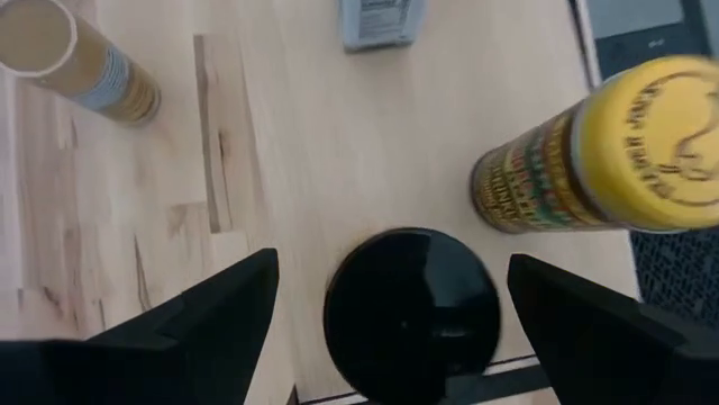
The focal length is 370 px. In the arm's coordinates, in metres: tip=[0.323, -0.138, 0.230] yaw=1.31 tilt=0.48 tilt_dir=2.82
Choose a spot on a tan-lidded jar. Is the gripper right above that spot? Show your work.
Tan-lidded jar: at (56, 52)
Going straight down, the gripper lands at: (378, 262)
Offset right in the image: about -0.210 m
Offset up in the image: about 0.134 m
Image right, in the arm's axes = (cos(yaw), sin(yaw)) = (cos(1.31), sin(1.31)) = (0.258, 0.966)
Image up, in the arm's axes = (-sin(yaw), cos(yaw)) = (-0.966, 0.258)
Move = offset right * image right + offset up * image up = -0.210 * (0.258, 0.966) + 0.134 * (-0.966, 0.258) = (-0.184, -0.168) m
Goal = tip + move = (0.323, -0.138) + (-0.184, -0.168) = (0.139, -0.306) m
Length of the move = sqrt((-0.184)^2 + (-0.168)^2) = 0.249 m
Lined up (within 0.02 m)? 0.249 >= 0.02, so no
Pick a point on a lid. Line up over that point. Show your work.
Lid: at (647, 147)
Going straight down, the gripper lands at: (378, 262)
Offset right in the image: about 0.066 m
Offset up in the image: about 0.032 m
Image right, in the arm's axes = (cos(yaw), sin(yaw)) = (cos(1.31), sin(1.31)) = (0.258, 0.966)
Image up, in the arm's axes = (-sin(yaw), cos(yaw)) = (-0.966, 0.258)
Move = offset right * image right + offset up * image up = 0.066 * (0.258, 0.966) + 0.032 * (-0.966, 0.258) = (-0.014, 0.072) m
Goal = tip + move = (0.323, -0.138) + (-0.014, 0.072) = (0.309, -0.066) m
Length of the move = sqrt((-0.014)^2 + 0.072^2) = 0.073 m
Lined up before moving (within 0.02 m)? 0.073 >= 0.02, so no
